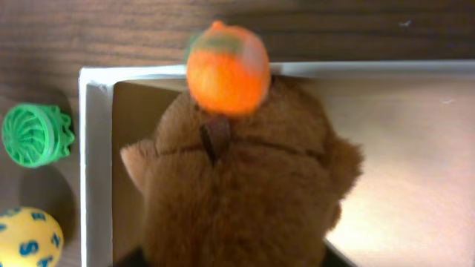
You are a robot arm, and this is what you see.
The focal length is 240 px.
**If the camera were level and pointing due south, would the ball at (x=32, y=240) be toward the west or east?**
East

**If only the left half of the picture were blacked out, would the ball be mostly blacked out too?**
Yes

